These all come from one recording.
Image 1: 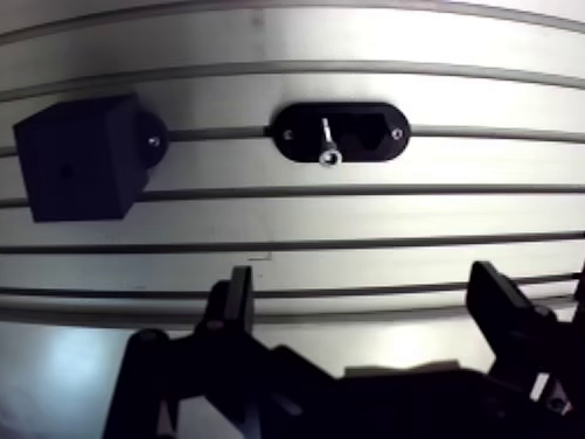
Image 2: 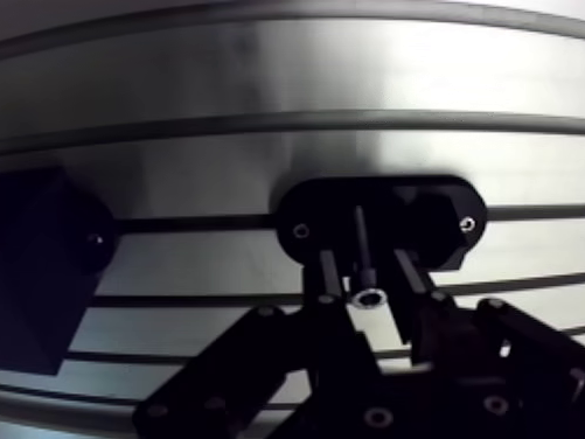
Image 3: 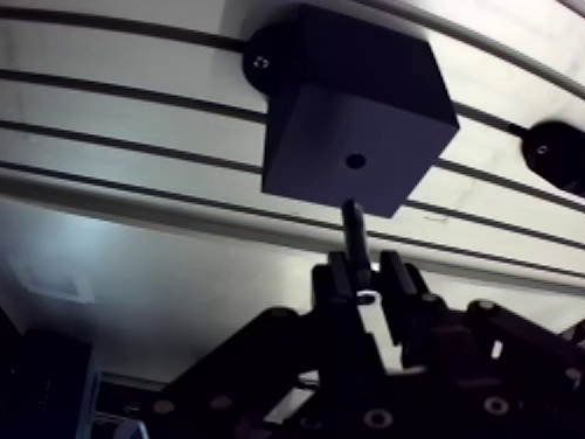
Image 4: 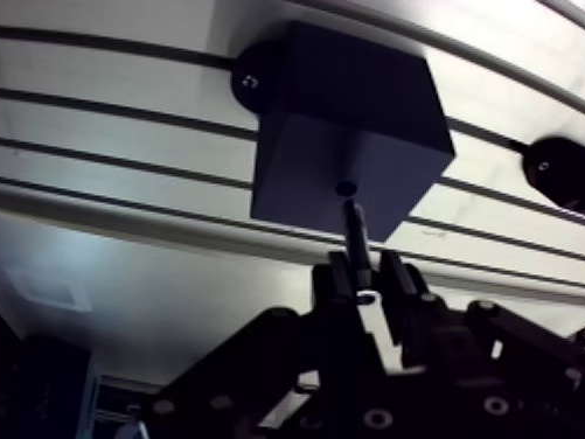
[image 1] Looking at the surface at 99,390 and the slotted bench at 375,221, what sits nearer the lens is the slotted bench at 375,221.
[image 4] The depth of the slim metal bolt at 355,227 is 19 cm.
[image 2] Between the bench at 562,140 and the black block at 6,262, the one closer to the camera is the black block.
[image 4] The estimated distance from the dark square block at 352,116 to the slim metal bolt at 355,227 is 5 cm.
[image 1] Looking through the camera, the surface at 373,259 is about 39 cm away.
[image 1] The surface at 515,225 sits 38 cm from the camera.
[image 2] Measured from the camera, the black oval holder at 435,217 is 19 cm away.
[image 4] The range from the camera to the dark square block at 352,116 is 18 cm.
